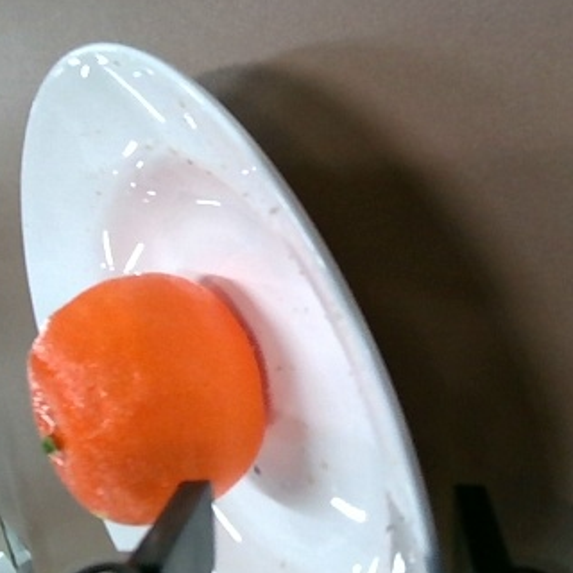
Input: Splitting the image down the middle and listing items per half, on which half's list, right or left, does the white plate at [144, 176] not appear? Format: JSON
Output: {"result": "right"}
Input: If the robot was trying to centre the white plate at [144, 176], did its aim overshoot to the left? Format: JSON
Output: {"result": "no"}
